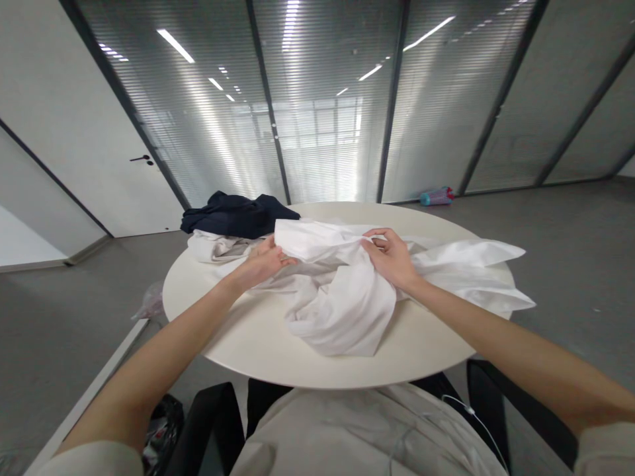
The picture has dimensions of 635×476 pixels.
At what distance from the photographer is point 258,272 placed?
1.150 feet

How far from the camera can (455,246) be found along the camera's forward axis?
0.42 m

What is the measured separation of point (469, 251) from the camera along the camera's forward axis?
1.429ft

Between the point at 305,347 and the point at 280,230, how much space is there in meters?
0.24

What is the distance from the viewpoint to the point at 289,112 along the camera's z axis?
3.67m

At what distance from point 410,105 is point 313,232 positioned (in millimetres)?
3995

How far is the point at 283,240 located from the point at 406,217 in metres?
0.50

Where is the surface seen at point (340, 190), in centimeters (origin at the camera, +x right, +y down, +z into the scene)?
(73.0, -204.4, 688.9)

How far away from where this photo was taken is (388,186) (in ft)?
9.35

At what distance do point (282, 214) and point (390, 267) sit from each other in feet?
1.35

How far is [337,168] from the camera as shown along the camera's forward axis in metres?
7.06

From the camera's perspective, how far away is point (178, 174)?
2.07 meters

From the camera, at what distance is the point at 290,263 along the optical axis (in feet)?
1.35

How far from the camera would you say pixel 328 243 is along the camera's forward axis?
0.36m

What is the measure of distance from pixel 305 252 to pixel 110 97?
7.707 feet

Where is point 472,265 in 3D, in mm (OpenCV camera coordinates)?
(320, 76, 454)

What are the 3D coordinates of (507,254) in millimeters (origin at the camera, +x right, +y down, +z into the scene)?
(344, 40, 400)
